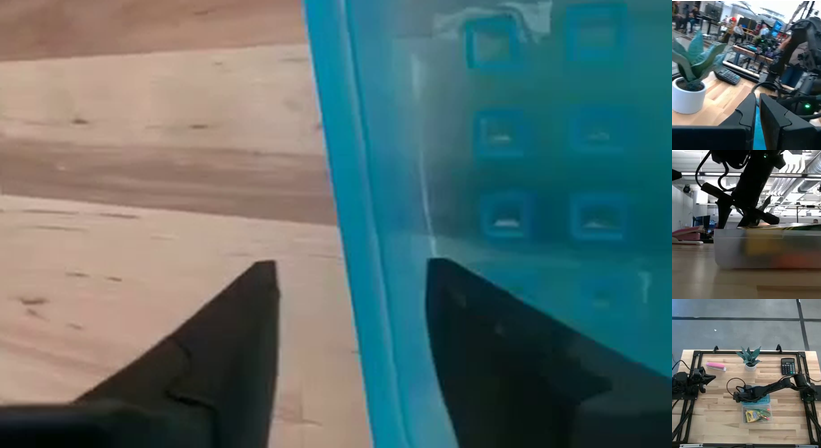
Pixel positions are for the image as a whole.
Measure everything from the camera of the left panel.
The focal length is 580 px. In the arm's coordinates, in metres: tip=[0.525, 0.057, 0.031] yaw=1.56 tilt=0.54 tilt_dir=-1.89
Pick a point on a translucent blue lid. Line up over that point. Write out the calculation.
Translucent blue lid: pixel (617, 129)
Going straight down, the gripper lands at: (413, 245)
Gap right in the image ~ 0.039 m
Gap up in the image ~ 0.028 m
Image right, in the arm's axes = (cos(yaw), sin(yaw)) = (cos(1.56), sin(1.56)) = (0.011, 1.000)
Image up, in the arm's axes = (-sin(yaw), cos(yaw)) = (-1.000, 0.011)
Move = gap right * image right + gap up * image up = 0.039 * (0.011, 1.000) + 0.028 * (-1.000, 0.011) = (-0.028, 0.039) m
New position = tip + move = (0.525, 0.057) + (-0.028, 0.039) = (0.497, 0.096) m
Distance to move = sqrt((-0.028)**2 + 0.039**2) = 0.048 m
Lined up before the move (within 0.02 m)? 0.048 >= 0.02, so no
